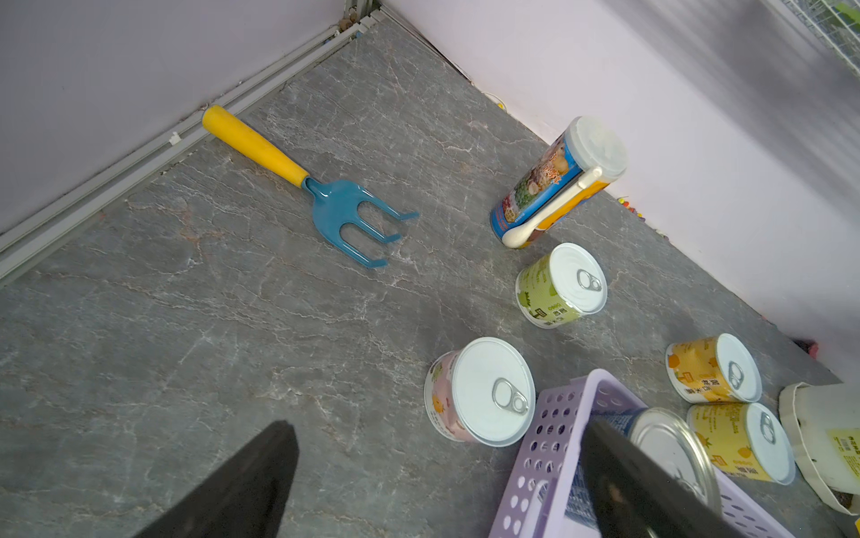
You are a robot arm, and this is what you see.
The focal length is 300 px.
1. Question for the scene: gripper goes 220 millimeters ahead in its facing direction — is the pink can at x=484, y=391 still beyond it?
no
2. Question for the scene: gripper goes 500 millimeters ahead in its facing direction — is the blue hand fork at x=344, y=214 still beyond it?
no
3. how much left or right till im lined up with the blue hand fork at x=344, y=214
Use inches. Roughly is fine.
left 4
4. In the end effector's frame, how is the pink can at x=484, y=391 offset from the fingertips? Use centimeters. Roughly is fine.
right 4, down 10, forward 11
